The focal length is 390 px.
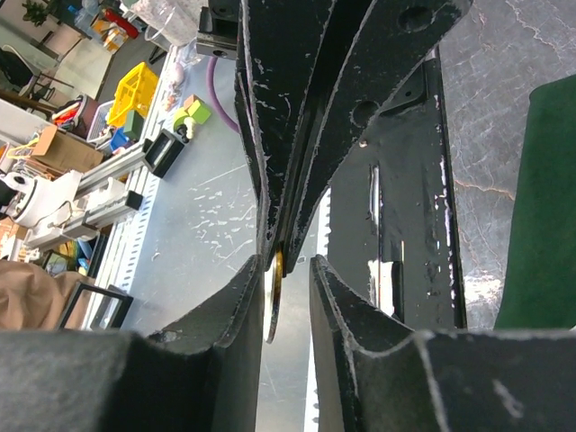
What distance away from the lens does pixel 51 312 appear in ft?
2.85

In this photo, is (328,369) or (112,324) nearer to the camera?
(328,369)

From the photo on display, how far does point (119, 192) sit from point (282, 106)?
0.69m

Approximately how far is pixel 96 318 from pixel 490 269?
0.55 metres

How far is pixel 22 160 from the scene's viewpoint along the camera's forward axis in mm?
2759

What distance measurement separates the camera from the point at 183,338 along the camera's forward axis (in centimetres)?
7.1

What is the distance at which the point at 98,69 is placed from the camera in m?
4.53

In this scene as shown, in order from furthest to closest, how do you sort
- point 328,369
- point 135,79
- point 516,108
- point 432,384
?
point 135,79
point 516,108
point 328,369
point 432,384

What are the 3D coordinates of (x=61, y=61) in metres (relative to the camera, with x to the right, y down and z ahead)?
(-2.808, -1.915, 4.811)

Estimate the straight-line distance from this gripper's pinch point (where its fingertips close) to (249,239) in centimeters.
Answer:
30.4

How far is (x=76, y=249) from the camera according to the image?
7.210ft

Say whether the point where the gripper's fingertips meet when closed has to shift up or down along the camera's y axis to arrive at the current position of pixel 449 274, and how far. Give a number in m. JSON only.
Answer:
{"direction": "down", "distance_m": 0.028}

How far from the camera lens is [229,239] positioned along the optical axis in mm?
474

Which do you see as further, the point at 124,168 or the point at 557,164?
the point at 124,168

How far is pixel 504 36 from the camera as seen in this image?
13.60 inches

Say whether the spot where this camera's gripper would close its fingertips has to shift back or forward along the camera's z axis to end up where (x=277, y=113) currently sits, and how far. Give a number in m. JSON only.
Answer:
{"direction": "back", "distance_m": 0.034}

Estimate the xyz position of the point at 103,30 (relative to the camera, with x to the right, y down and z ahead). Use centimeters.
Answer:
(-208.7, -210.8, 439.9)

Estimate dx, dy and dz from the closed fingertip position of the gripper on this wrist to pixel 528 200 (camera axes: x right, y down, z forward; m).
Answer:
(0.167, -0.028, 0.117)

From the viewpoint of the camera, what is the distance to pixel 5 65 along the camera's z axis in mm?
4412

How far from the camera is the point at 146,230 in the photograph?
617 millimetres

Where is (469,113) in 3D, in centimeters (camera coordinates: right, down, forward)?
(15.8, -8.9, 33.7)

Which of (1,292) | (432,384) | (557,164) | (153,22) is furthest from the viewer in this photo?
(1,292)

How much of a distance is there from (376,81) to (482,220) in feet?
0.75

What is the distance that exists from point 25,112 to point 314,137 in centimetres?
375.6

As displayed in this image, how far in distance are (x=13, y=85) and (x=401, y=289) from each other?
5483 millimetres

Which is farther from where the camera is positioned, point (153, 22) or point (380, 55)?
point (153, 22)

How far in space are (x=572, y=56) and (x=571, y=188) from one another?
12.1cm
